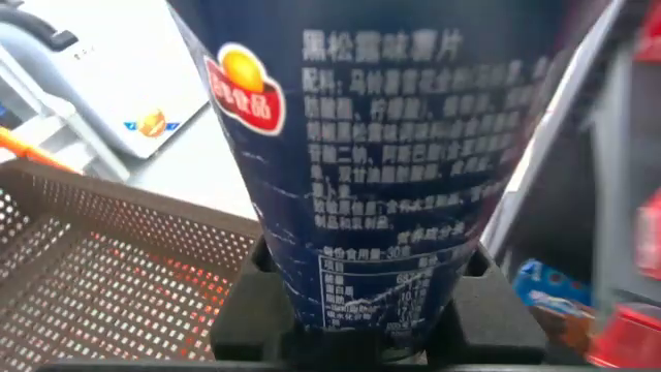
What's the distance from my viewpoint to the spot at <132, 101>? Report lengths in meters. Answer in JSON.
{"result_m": 1.448}
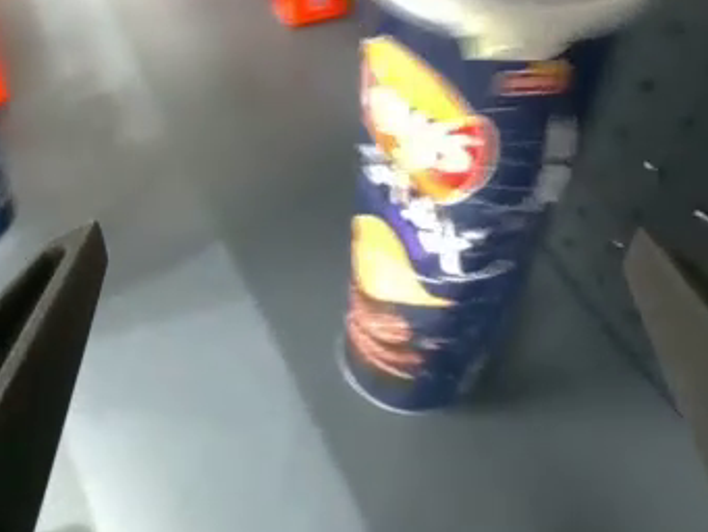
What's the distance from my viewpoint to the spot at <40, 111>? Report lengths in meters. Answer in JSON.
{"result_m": 0.427}
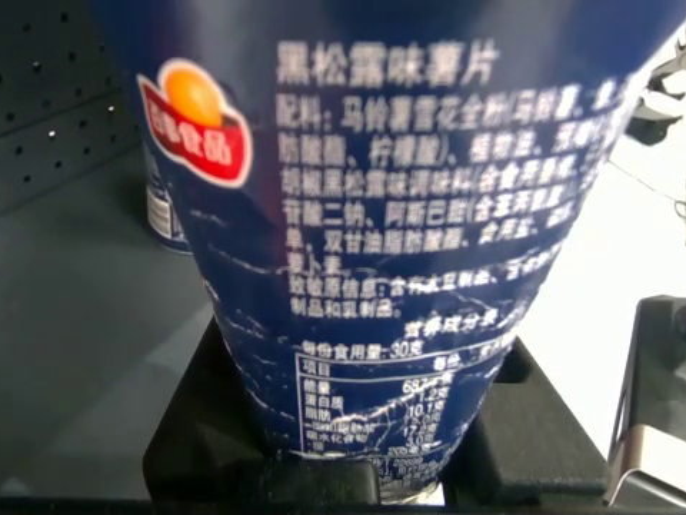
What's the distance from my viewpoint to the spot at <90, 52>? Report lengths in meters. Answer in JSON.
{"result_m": 0.297}
